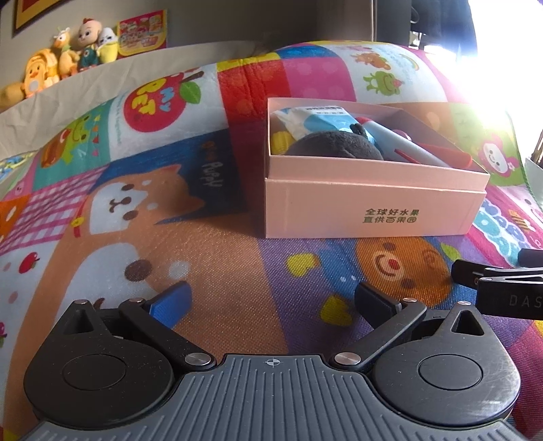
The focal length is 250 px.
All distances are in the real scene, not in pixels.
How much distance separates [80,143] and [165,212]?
28.5cm

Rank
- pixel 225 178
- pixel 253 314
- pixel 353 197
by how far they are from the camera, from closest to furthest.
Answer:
pixel 253 314, pixel 353 197, pixel 225 178

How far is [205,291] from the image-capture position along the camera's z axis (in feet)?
0.510

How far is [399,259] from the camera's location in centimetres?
17.9

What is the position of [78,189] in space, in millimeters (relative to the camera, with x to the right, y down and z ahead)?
(-273, -50, 275)

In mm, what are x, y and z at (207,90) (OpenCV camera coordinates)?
(-100, -203, 336)

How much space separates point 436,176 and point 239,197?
0.175 meters

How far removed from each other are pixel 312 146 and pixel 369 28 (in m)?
0.678

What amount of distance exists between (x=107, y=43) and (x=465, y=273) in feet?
4.577

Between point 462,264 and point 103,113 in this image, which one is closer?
point 462,264

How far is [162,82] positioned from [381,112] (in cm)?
34.9

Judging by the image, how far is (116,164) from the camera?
0.326 metres

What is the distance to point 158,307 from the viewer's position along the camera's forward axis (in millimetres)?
99

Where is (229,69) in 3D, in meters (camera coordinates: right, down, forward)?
(-0.069, -0.241, 0.337)

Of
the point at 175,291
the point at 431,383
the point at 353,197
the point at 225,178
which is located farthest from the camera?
the point at 225,178

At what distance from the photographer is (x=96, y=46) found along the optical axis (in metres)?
0.738

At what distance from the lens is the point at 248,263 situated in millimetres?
176

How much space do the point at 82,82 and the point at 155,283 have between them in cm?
112.3

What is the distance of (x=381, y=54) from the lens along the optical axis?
0.367m

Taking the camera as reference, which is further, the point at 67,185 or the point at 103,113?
the point at 103,113

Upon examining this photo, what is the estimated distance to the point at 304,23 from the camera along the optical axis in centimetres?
84.3

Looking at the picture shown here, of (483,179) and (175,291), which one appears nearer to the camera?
(175,291)

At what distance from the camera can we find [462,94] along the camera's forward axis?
374mm
